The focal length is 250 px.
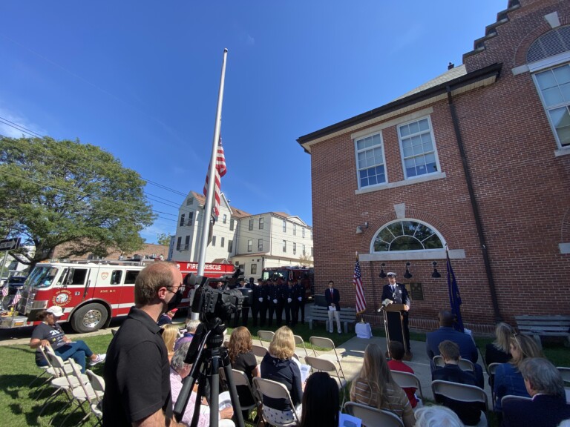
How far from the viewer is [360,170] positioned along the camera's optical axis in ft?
37.8

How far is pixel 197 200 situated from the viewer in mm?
33562

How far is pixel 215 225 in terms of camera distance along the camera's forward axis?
3222 cm

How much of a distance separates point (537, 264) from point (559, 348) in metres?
2.32

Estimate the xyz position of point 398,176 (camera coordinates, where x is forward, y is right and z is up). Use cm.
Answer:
(1034, 473, 157)

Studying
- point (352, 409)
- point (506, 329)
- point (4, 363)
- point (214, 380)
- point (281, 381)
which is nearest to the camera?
point (214, 380)

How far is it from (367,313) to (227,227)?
28.0 meters

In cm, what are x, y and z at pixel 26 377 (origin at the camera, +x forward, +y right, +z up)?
(534, -558, -355)

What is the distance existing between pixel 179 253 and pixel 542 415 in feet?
113

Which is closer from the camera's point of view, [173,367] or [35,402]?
[173,367]

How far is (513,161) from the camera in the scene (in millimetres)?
8375

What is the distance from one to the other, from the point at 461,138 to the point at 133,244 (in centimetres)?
2476

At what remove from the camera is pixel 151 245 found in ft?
147

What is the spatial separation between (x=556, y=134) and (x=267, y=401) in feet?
37.6

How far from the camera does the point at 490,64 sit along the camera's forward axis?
30.7 feet

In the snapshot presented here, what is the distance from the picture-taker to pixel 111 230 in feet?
68.7

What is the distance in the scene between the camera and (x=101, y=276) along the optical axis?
34.0ft

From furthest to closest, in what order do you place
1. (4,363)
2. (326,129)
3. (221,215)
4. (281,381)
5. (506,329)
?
(221,215)
(326,129)
(4,363)
(506,329)
(281,381)

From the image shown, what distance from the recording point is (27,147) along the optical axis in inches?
702

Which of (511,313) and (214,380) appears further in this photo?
(511,313)

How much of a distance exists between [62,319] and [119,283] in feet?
7.29

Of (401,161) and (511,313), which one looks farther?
(401,161)

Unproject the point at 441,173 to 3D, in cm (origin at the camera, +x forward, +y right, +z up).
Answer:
(943, 595, 151)
